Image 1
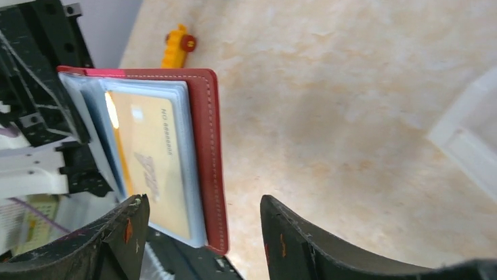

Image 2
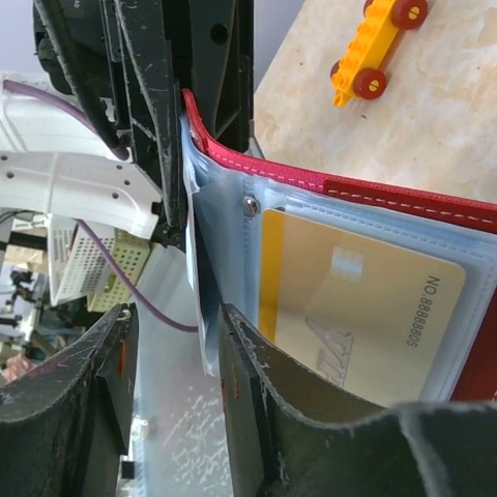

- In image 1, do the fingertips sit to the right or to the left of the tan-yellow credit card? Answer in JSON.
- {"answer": "right"}
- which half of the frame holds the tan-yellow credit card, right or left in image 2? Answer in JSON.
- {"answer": "right"}
